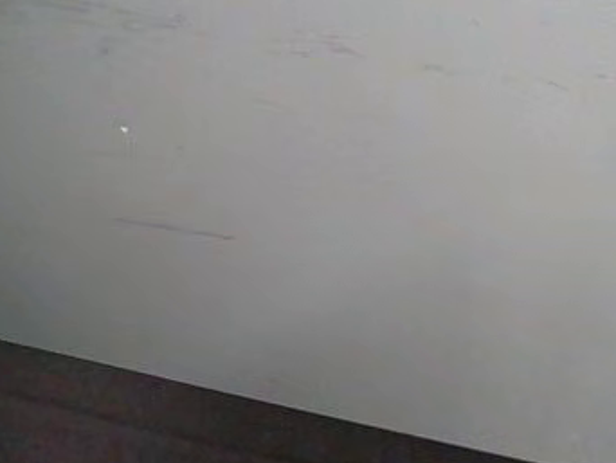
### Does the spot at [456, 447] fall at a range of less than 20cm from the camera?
no

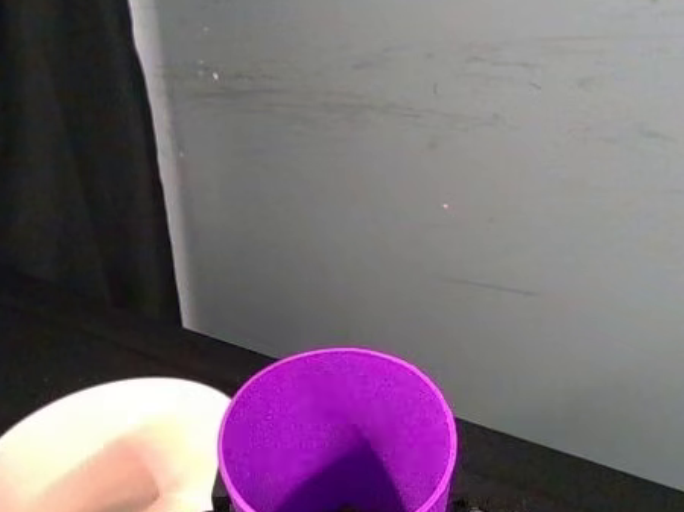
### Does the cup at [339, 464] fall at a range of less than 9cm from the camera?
no

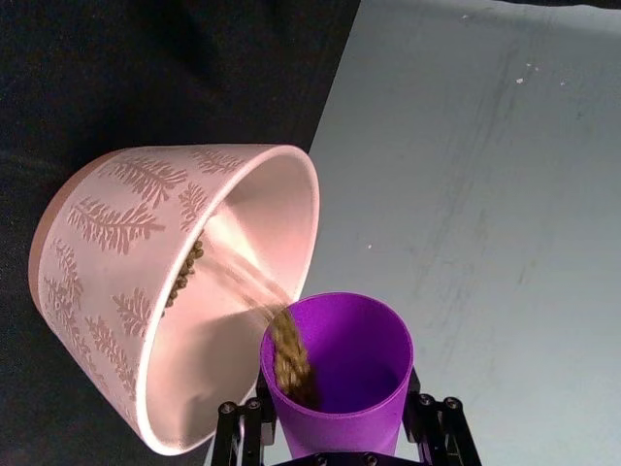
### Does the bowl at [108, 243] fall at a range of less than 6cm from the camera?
no

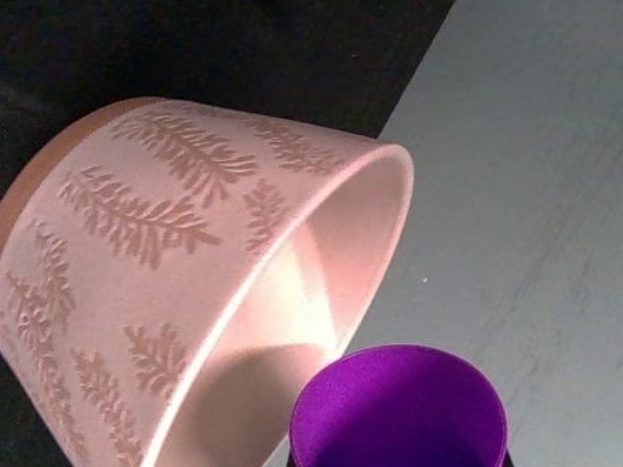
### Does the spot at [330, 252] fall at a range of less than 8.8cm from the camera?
no

